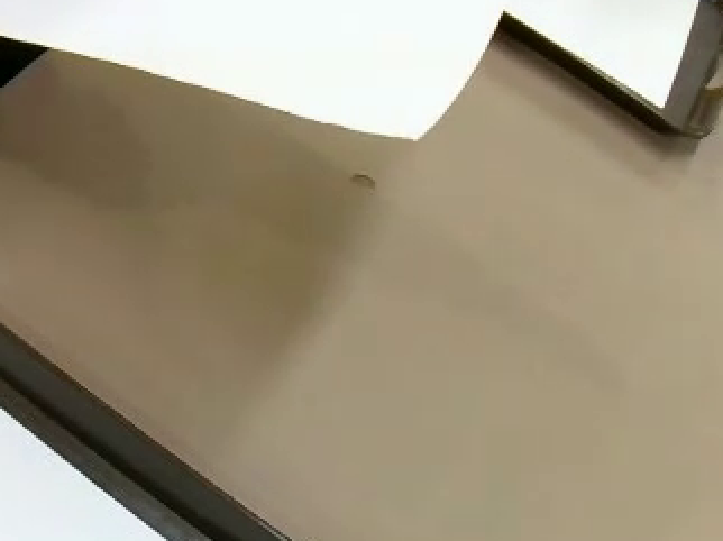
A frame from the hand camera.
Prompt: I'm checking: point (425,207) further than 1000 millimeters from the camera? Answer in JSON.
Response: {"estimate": false}

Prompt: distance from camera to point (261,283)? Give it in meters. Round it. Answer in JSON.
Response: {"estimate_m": 0.49}

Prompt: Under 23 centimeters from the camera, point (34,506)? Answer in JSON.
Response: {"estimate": false}

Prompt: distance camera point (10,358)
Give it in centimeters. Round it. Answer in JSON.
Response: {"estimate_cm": 42}

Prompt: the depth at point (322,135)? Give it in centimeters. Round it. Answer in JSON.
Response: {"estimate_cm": 56}

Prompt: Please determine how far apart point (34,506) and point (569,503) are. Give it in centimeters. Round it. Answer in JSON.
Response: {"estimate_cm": 31}

